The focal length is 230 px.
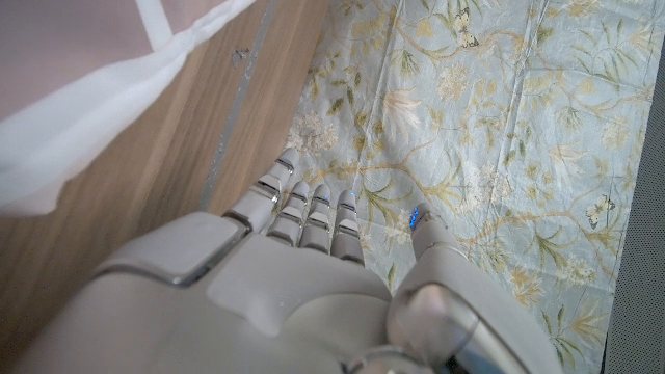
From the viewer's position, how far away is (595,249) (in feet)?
1.91

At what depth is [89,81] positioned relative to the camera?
82 mm

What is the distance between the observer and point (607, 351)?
23.11 inches

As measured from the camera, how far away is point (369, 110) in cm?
51.4

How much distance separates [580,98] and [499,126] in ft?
0.75

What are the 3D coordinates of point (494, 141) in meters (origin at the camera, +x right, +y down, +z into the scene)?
(0.380, -0.119, 0.557)

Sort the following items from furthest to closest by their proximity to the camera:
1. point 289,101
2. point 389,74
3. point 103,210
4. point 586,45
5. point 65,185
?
point 586,45 → point 389,74 → point 289,101 → point 103,210 → point 65,185

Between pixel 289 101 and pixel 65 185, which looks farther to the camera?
pixel 289 101

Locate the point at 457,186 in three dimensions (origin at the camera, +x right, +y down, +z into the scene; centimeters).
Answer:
(28.2, -1.9, 53.8)

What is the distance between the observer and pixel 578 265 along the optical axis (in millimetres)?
578

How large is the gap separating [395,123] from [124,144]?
0.48 metres

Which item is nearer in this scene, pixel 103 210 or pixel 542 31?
pixel 103 210

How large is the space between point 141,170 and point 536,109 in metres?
0.77

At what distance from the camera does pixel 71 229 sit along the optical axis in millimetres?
113

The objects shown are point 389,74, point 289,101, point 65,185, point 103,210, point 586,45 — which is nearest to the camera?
point 65,185

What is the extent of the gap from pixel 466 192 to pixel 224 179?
1.681ft

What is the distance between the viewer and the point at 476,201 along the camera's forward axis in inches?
21.46

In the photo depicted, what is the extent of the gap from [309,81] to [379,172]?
0.24m

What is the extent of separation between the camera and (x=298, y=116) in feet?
1.67

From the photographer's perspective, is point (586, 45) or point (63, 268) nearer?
point (63, 268)

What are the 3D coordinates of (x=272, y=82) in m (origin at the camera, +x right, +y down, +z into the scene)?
(-0.091, -0.149, 0.330)

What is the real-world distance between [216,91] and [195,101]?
0.03 meters

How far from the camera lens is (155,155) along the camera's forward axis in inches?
6.01
